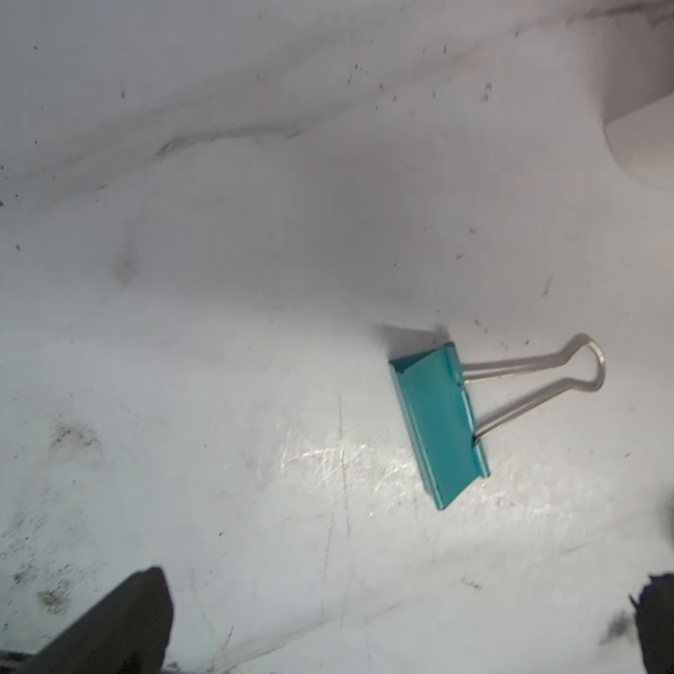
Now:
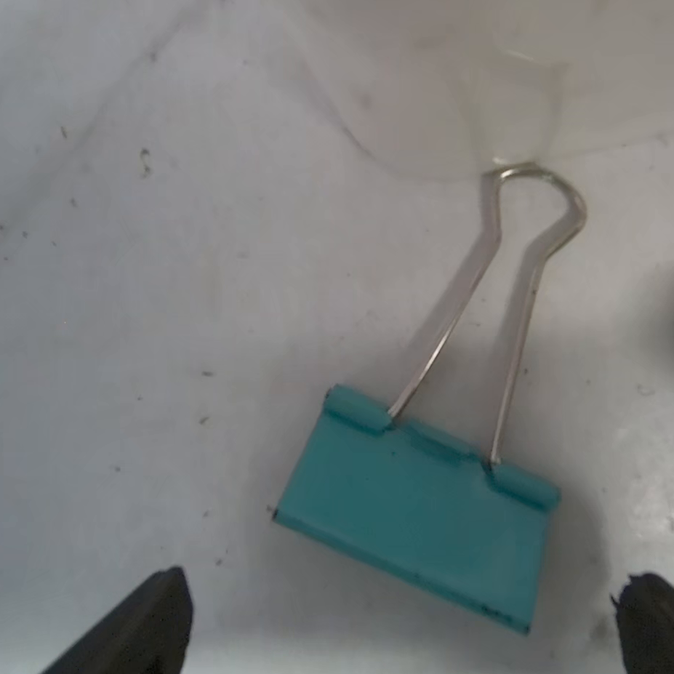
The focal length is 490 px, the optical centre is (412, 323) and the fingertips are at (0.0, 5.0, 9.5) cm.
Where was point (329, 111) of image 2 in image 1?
[604, 117]
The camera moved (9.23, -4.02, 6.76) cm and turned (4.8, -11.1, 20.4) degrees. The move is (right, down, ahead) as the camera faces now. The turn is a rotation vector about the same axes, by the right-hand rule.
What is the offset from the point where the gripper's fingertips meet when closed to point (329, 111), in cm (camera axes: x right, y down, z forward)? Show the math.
Match in image 1: (604, 117)
Lens distortion: small
Corrected for the turn = (604, 117) rotated by (-4.8, 11.1, -20.4) degrees = (627, 76)
Shift in x = 627 - 329 = 298 px
Pixels from centre = 627 - 412 = 215 px
Depth = (focal length * move right - pixels from centre * move ahead) / shift = (490 * 9.23 - 215 * 6.76) / 298 = (4522.7 - 1453.4) / 298 = 3069.3 / 298 = 10.3 cm
Right of the camera ≈ -1.7 cm
Down from the camera ≈ -4.2 cm
Offset = (right, down, depth) - fingertips = (-1.7, -4.2, 10.3) - (0.0, 5.0, 9.5) = (-1.7, -9.2, 0.8) cm
Between the fingers? no
